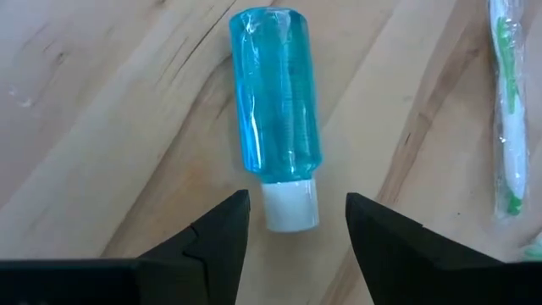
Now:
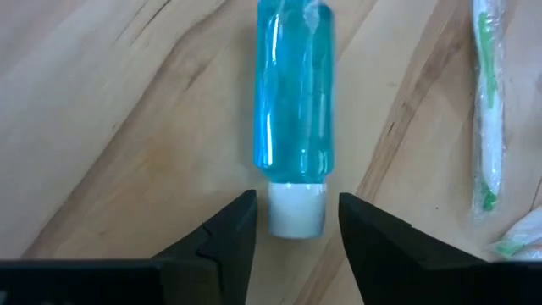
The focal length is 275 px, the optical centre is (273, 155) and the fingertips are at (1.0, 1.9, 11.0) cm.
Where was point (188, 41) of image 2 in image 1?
[217, 75]
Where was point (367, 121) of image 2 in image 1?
[384, 134]
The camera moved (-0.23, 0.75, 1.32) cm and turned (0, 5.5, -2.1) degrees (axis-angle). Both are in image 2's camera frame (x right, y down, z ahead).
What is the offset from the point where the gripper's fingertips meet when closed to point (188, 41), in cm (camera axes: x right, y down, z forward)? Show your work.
In image 1: (217, 75)
Lens distortion: small
Without the rotation = (217, 75) rotated by (0, -5.5, 2.1) degrees = (192, 71)
Shift in y = 71 − 41 = 30 px
Pixels from centre = 71 − 155 = -84 px
Depth = (focal length × move down − pixels from centre × move ahead) / shift = (275 × 0.75 − (-84) × 1.32) / 30 = (206.25 − (-110.88)) / 30 = 317.13 / 30 = 10.6 cm
Right of the camera = (x − centre x) × depth / focal length = (188 − 273) × 10.6 / 275 = -3.3 cm
Down from the camera = (y − centre y) × depth / focal length = (41 − 155) × 10.6 / 275 = -4.4 cm
From the fingertips = (right, down, depth) − fingertips = (-3.3, -4.4, 10.6) − (1.0, 1.9, 11.0) = (-4.3, -6.3, -0.4) cm
Would the fingertips close on that exact spot? no
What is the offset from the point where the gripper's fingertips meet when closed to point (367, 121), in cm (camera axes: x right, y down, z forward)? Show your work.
In image 1: (384, 134)
Lens distortion: small
Without the rotation = (384, 134) rotated by (0, -5.5, 2.1) degrees = (355, 138)
Shift in y = 138 − 121 = 17 px
Pixels from centre = 138 − 155 = -17 px
Depth = (focal length × move down − pixels from centre × move ahead) / shift = (275 × 0.75 − (-17) × 1.32) / 17 = (206.25 − (-22.44)) / 17 = 228.69 / 17 = 13.5 cm
Right of the camera = (x − centre x) × depth / focal length = (367 − 273) × 13.5 / 275 = 4.6 cm
Down from the camera = (y − centre y) × depth / focal length = (121 − 155) × 13.5 / 275 = -1.7 cm
From the fingertips = (right, down, depth) − fingertips = (4.6, -1.7, 13.5) − (1.0, 1.9, 11.0) = (3.6, -3.6, 2.5) cm
Would the fingertips close on that exact spot? no
